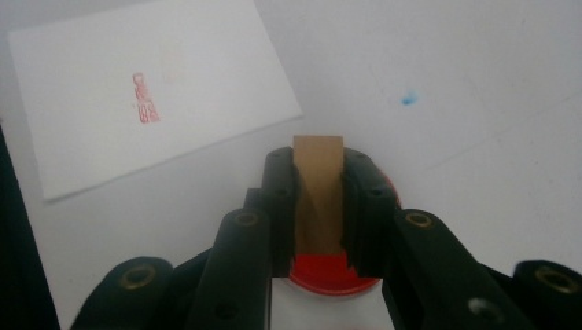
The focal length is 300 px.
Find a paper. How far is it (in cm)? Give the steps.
Location: (153, 79)
Edge pixels: (27, 116), (278, 59)
Apparent span = sqrt((278 - 27)^2 + (116 - 59)^2) = 257 px
Real span ≈ 14.4 cm
Distance = focal length * real span / apparent span = 300 * 14.4 / 257 = 16.8 cm
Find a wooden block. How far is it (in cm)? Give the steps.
Location: (317, 150)
Edge pixels: (318, 136), (318, 253)
Apparent span = 253 - 136 = 117 px
Real span ≈ 3.6 cm
Distance = focal length * real span / apparent span = 300 * 3.6 / 117 = 9.2 cm
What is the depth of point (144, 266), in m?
0.062
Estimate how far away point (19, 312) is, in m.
0.138
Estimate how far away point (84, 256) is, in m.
0.147
